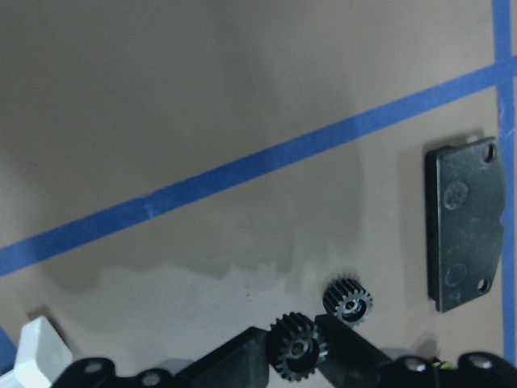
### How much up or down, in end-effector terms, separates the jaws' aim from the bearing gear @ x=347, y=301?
Should be 0.7 cm up.

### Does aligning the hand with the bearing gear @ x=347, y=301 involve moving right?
Yep.

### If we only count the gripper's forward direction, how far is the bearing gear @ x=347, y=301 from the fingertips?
Estimated 1.5 cm.

